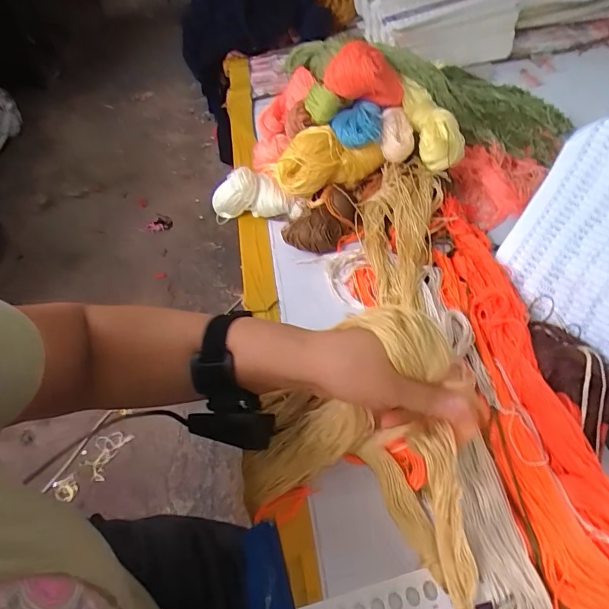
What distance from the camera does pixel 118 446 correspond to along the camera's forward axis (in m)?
1.076

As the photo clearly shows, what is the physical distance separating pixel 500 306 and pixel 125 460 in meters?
0.968

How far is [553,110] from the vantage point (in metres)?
0.667

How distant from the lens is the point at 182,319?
36.1 cm

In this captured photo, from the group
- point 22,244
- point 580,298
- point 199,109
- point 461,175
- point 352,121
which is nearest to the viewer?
point 580,298

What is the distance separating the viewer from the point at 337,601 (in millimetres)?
319

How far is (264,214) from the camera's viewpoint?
0.620 m

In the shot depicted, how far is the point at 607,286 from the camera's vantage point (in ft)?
1.326

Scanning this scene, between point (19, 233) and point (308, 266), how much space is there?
5.168 feet

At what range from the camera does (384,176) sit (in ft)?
1.752

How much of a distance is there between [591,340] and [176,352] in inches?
15.23

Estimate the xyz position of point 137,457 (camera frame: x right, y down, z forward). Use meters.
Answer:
(-0.406, 0.373, 1.062)

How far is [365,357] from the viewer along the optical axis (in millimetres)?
309

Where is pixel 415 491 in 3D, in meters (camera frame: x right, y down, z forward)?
(0.092, 0.154, 0.359)

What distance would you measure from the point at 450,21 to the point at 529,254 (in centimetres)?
55.9

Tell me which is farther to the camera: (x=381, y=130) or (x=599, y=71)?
(x=599, y=71)

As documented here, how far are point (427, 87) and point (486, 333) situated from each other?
0.330m

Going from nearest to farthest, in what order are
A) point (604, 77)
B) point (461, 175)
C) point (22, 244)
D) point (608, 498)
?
point (608, 498)
point (461, 175)
point (604, 77)
point (22, 244)

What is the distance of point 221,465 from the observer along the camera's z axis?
1040mm

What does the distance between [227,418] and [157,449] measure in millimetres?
801

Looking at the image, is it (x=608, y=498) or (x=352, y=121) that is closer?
(x=608, y=498)

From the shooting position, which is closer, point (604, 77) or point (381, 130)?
point (381, 130)

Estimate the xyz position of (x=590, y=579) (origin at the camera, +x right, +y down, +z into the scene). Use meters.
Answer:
(0.193, 0.186, 0.295)
